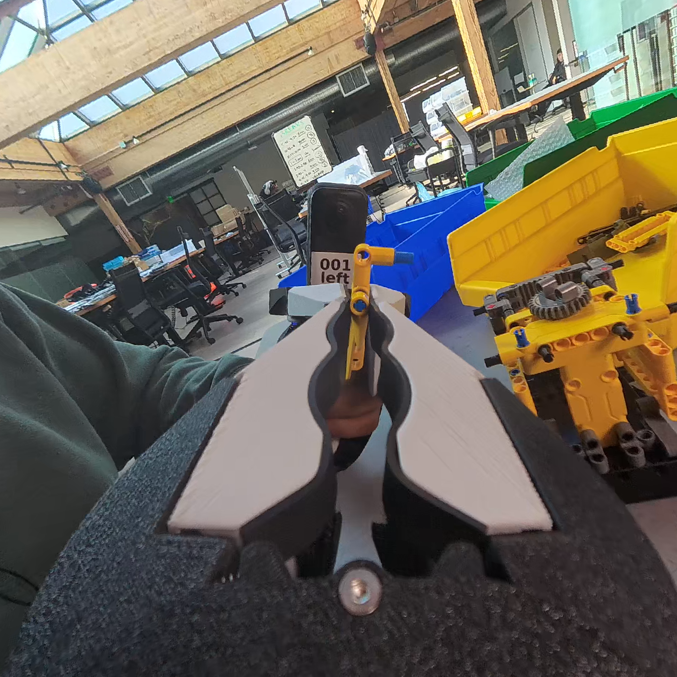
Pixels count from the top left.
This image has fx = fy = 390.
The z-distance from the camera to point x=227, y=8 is 4284 mm.
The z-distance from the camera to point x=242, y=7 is 4288 mm.
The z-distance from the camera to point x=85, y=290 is 4258 mm.
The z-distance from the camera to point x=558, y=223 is 447 mm.
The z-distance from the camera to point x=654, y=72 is 4238 mm.
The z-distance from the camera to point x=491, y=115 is 3374 mm.
